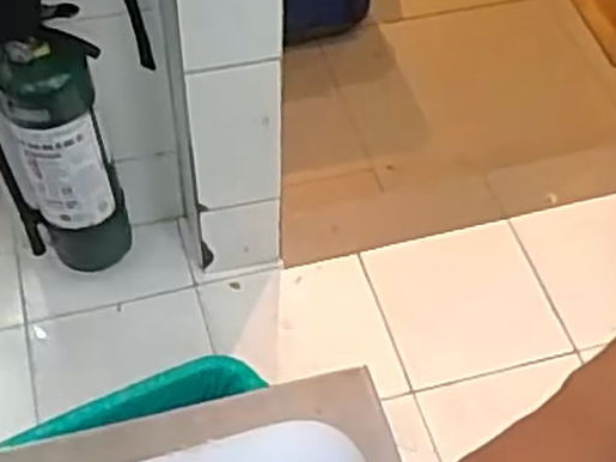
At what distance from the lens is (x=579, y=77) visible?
2.083m

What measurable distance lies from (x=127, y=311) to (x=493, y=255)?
65.2cm

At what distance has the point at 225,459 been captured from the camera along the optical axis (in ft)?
1.687

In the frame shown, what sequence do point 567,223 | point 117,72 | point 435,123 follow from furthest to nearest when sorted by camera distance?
point 435,123
point 567,223
point 117,72

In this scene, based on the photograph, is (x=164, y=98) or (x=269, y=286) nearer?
(x=164, y=98)

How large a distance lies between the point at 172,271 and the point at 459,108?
2.526 ft

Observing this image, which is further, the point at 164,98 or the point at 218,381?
the point at 164,98

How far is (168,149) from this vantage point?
1522 mm

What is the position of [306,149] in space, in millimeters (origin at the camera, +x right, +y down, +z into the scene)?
(-3, -169, 1908)

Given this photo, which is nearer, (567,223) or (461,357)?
(461,357)

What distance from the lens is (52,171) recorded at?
1346 mm

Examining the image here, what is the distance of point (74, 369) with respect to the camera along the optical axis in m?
1.522

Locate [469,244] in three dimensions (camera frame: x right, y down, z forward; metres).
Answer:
(0.290, 0.025, 1.654)

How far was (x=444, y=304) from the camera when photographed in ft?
5.216

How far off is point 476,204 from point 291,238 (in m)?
0.354

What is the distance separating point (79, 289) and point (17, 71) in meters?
0.446

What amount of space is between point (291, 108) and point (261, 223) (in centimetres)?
45.5

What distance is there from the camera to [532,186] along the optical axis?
1739mm

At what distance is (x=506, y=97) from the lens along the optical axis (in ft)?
6.705

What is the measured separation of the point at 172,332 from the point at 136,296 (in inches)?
3.42

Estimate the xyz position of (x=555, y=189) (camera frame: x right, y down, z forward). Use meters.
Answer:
(0.466, -0.077, 1.740)

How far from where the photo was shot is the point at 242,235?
1.607m

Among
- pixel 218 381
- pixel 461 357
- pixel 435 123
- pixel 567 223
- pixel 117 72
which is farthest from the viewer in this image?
pixel 435 123
